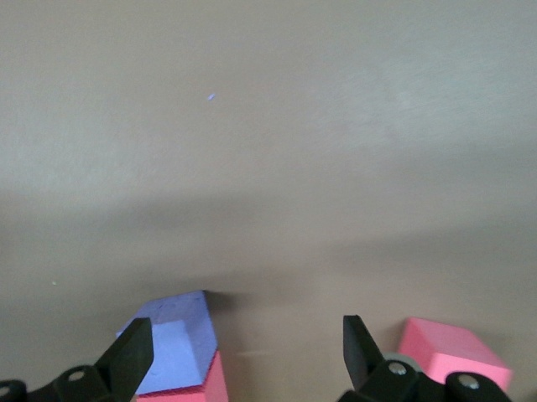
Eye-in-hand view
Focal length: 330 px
Question: Direction check: does moving the red block seen at [445, 349] to the purple block seen at [185, 345] mean going left or right in the image?
Answer: Left

Question: Based on this camera view, which vertical direction (up or down) moves the gripper away from the red block seen at [445, 349]?
Answer: Up

